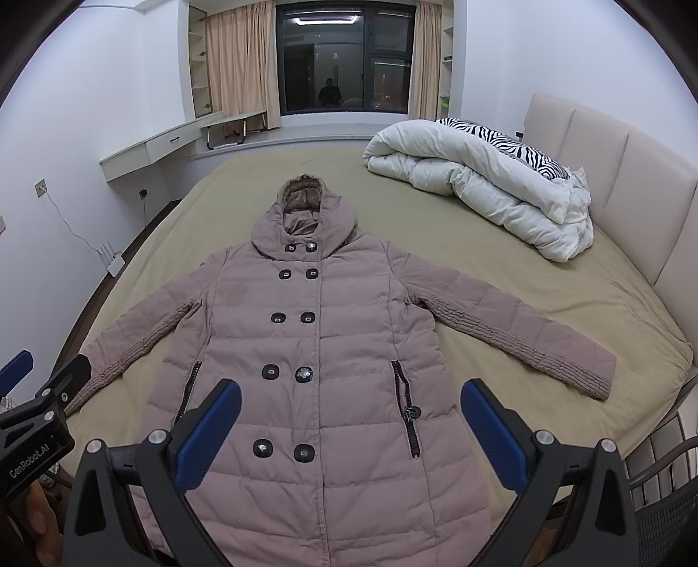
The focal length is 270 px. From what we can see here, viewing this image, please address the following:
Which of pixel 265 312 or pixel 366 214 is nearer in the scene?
pixel 265 312

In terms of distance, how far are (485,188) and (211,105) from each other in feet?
9.75

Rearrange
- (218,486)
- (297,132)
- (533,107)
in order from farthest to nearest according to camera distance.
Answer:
(297,132) → (533,107) → (218,486)

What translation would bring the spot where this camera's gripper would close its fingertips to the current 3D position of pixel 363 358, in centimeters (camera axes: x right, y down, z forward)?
(1.9, 4.9, 25.0)

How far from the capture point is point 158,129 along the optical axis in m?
1.43

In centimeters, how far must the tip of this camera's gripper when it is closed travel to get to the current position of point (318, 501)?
21.7

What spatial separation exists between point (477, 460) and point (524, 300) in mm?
381

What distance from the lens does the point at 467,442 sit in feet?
0.92

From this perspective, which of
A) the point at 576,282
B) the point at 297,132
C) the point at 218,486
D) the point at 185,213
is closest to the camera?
the point at 218,486

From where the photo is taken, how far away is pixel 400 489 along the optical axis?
9.50 inches

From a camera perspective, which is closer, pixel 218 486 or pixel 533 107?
pixel 218 486

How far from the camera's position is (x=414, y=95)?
2.38 m

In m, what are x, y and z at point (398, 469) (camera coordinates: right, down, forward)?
(0.058, 0.198, 0.260)

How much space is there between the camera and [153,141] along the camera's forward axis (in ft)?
3.97

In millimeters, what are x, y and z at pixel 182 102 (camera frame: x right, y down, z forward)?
(-1461, -1724, 1490)

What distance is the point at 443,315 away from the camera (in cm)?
45.2

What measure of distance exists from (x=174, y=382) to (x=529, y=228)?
0.93m

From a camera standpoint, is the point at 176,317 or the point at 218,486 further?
the point at 176,317

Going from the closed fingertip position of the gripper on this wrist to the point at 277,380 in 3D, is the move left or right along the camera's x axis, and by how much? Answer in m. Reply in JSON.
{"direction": "left", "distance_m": 0.102}

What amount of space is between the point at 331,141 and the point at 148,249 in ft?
6.29

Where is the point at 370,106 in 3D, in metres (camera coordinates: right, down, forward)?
(0.259, -2.352, 2.620)

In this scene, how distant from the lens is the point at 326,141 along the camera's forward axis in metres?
2.04

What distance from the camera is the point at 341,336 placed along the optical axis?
40.9cm

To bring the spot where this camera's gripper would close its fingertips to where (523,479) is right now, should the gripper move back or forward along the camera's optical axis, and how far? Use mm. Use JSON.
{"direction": "back", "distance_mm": 70}

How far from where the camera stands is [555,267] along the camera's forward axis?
60.3 centimetres

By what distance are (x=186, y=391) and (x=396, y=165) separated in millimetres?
1033

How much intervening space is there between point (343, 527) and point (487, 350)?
0.35 meters
